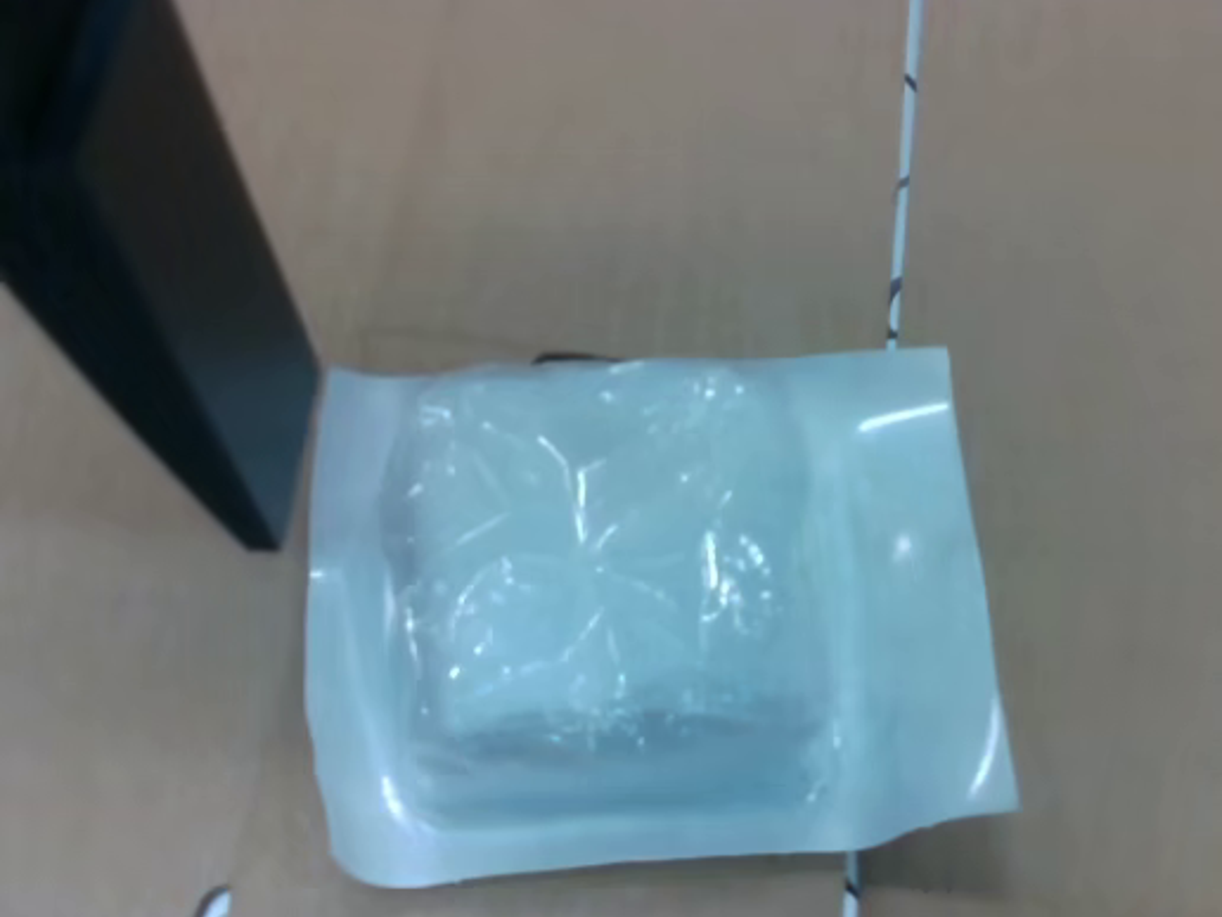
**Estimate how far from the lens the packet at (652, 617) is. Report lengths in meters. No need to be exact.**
About 0.17 meters from the camera.

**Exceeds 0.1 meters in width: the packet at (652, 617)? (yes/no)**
no

